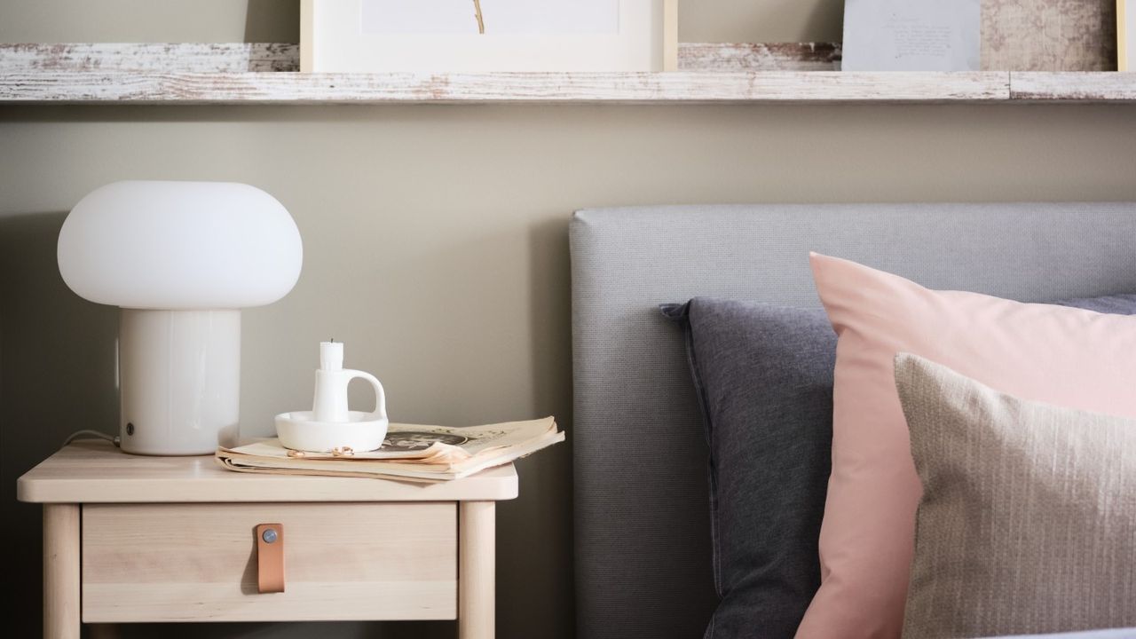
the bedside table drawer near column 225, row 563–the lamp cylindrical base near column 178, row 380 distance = 0.7ft
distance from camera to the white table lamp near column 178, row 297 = 4.1ft
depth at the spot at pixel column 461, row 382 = 4.9ft
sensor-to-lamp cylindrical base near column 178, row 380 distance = 4.2ft
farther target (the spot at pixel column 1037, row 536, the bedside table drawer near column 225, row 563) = The bedside table drawer near column 225, row 563
